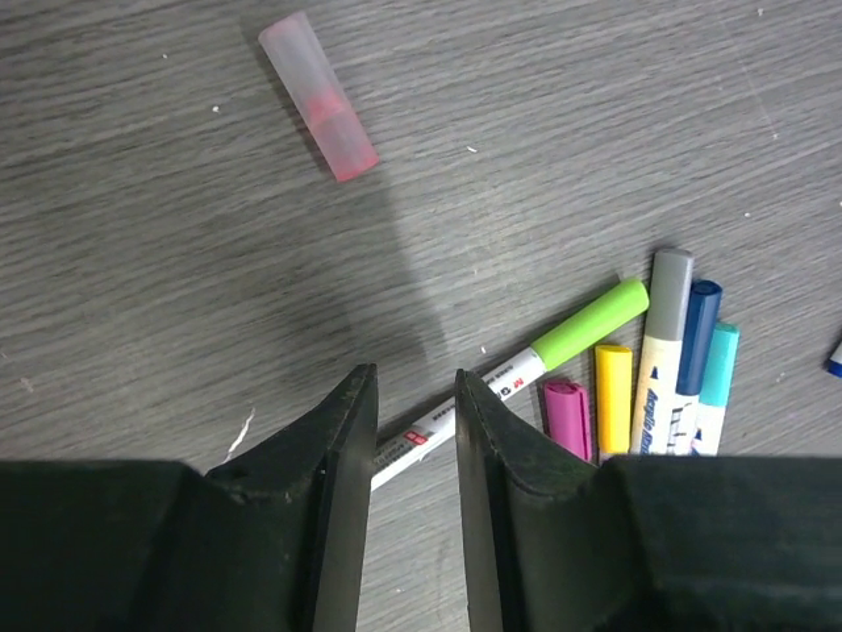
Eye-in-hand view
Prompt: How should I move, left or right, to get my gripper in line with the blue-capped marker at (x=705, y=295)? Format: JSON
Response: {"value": "right"}

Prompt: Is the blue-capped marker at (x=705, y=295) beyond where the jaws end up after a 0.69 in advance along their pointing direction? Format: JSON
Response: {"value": true}

